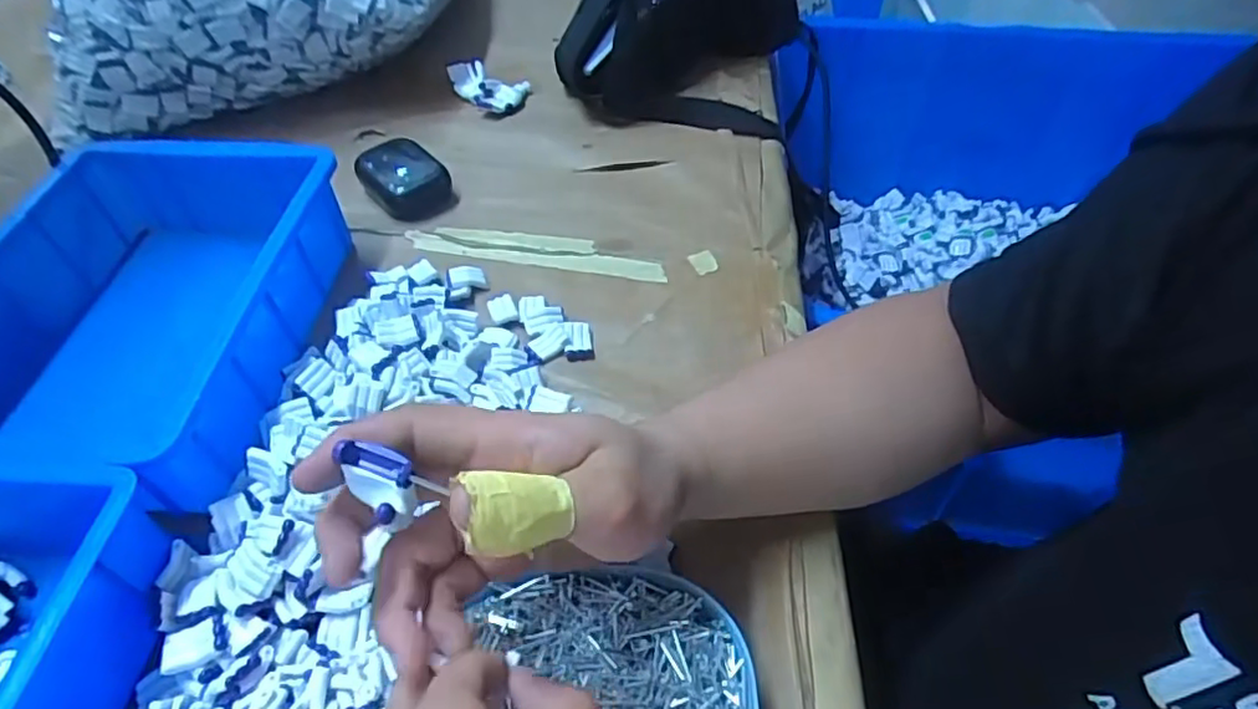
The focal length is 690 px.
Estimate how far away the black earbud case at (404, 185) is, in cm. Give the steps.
Edge pixels: (382, 142), (429, 218)
Real span ~ 6.7 cm
Span in the image = sqrt((429 - 382)**2 + (218 - 142)**2) = 89 px
Distance from the camera = focal length * real span / span in the image = 690 * 6.7 / 89 = 51.9 cm
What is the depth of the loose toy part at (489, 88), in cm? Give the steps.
Edge pixels: (446, 68), (524, 103)
Real span ~ 7.6 cm
Span in the image = sqrt((524 - 446)**2 + (103 - 68)**2) = 85 px
Distance from the camera = focal length * real span / span in the image = 690 * 7.6 / 85 = 61.7 cm
